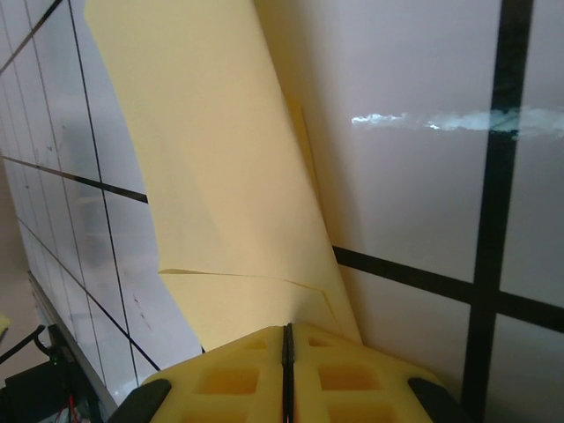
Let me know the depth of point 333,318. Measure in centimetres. approximately 8.3 cm
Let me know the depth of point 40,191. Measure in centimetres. approximately 35.5 cm
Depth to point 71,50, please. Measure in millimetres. approximately 188 mm
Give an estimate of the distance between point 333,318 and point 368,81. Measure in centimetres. approximately 5.3 cm
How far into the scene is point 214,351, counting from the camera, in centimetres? approximately 7.4 cm
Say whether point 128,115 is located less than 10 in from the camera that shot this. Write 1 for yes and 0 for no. 1
